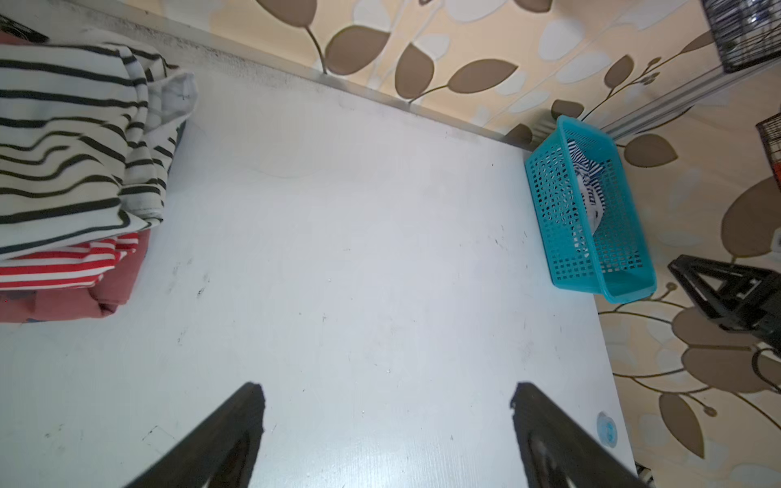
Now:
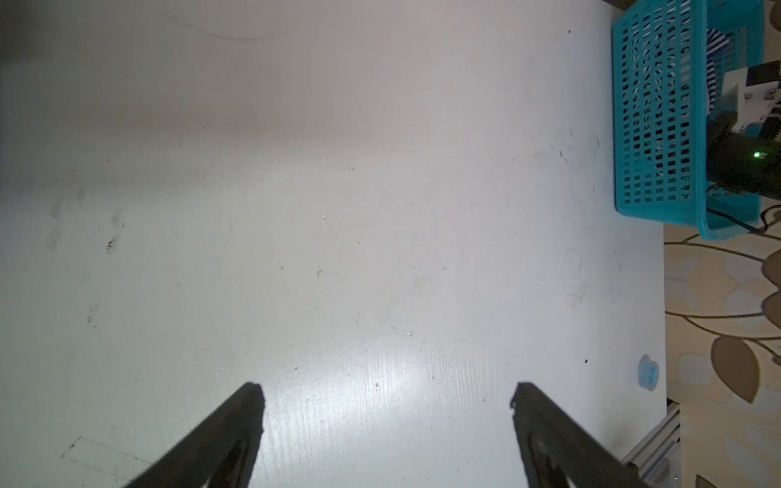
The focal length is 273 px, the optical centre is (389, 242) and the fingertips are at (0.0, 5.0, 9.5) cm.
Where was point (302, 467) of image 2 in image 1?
[302, 480]
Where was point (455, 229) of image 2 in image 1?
[421, 293]
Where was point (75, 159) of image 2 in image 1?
[191, 241]
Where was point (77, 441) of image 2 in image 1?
[154, 429]
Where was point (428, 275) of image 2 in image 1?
[402, 326]
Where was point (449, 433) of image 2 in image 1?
[423, 465]
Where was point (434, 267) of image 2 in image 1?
[406, 319]
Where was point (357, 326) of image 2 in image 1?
[349, 361]
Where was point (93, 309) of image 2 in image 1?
[182, 333]
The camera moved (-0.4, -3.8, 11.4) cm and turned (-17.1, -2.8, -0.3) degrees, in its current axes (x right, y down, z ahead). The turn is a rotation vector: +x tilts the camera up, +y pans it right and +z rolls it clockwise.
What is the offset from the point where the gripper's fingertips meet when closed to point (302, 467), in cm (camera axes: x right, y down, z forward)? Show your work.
In image 1: (302, 480)
Lens distortion: small
Without the rotation = (302, 480) rotated by (17.1, 2.8, 0.3) degrees = (329, 361)
Shift in y = 361 - 467 = -106 px
Pixels from centre = 361 - 242 = 119 px
Depth = (focal length * move down - pixels from centre * move ahead) / shift = (273 * (-3.8) - 119 * 11.4) / (-106) = (-1037.4 - 1356.6) / (-106) = -2394 / (-106) = 22.6 cm
Right of the camera ~ -7.2 cm
Down from the camera ~ 17.5 cm
Offset = (right, down, depth) - fingertips = (-7.2, 17.5, 22.6) - (0.0, 5.0, 9.5) = (-7.2, 12.5, 13.1) cm
Would closing now pinch that exact spot? no
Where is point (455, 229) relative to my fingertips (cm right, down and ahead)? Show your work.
In image 1: (421, 293)
Lens distortion: small
Without the rotation = (421, 293) rotated by (17.1, 2.8, 0.3) degrees = (434, 211)
Shift in x = 434 - 455 = -21 px
Pixels from centre = 434 - 389 = 45 px
Depth = (focal length * move right - pixels from centre * move ahead) / shift = (273 * (-0.4) - 45 * 11.4) / (-21) = (-109.2 - 513) / (-21) = -622.2 / (-21) = 29.6 cm
Right of the camera ~ 7.2 cm
Down from the camera ~ -1.2 cm
Offset = (right, down, depth) - fingertips = (7.2, -1.2, 29.6) - (0.0, 5.0, 9.5) = (7.2, -6.2, 20.1) cm
Would closing now pinch that exact spot? no
